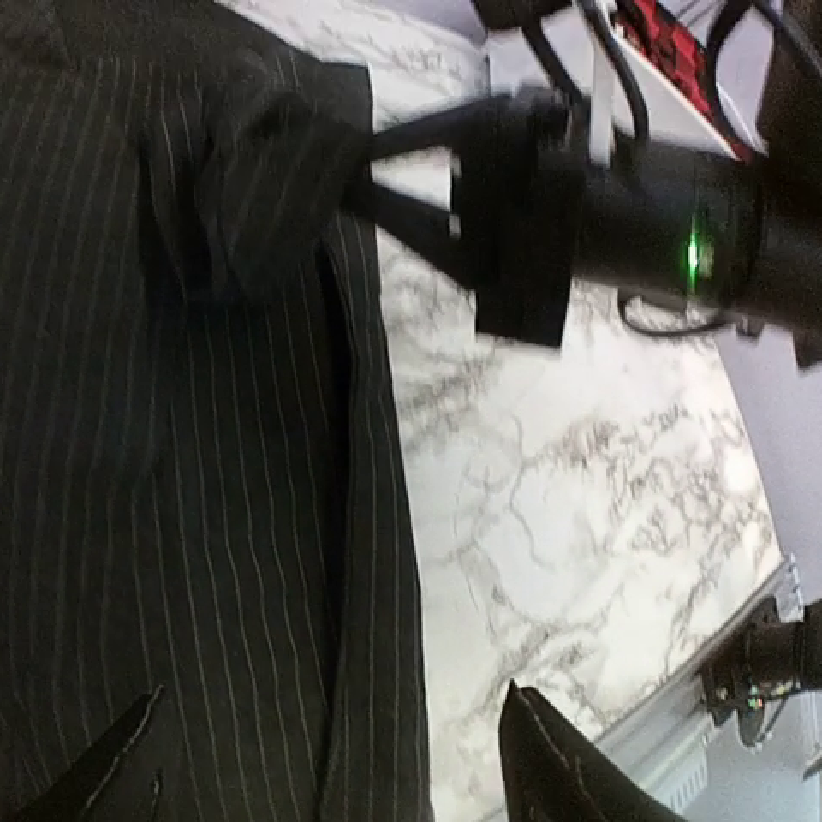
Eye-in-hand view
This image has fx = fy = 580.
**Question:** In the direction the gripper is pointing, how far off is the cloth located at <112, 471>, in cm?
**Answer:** 15

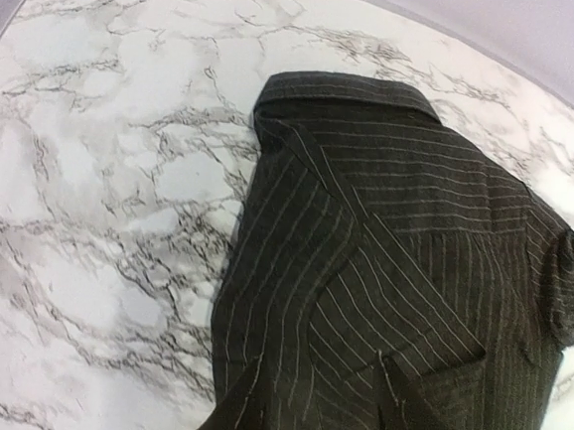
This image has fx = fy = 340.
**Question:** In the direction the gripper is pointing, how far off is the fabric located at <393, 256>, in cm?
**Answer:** 15

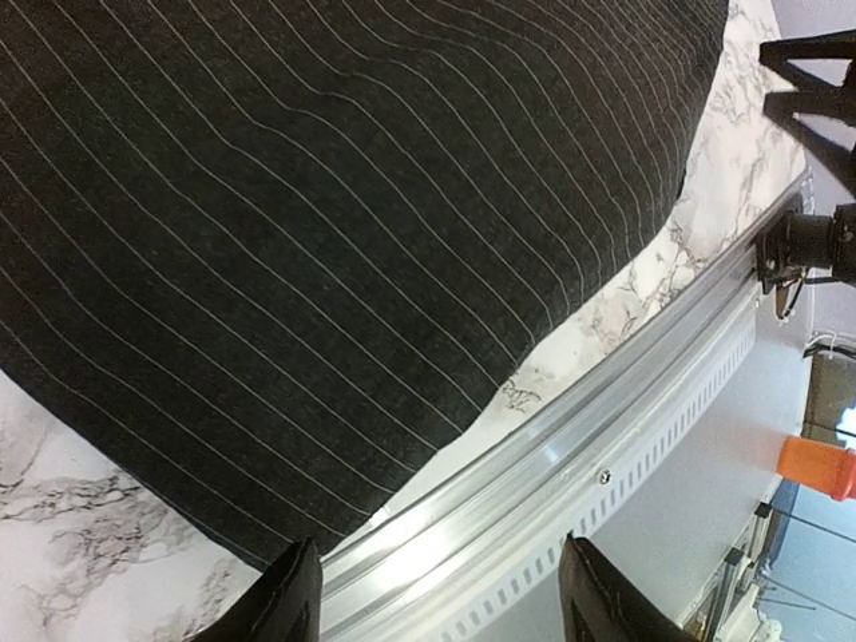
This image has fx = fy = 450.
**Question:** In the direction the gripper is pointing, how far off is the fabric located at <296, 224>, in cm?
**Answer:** 8

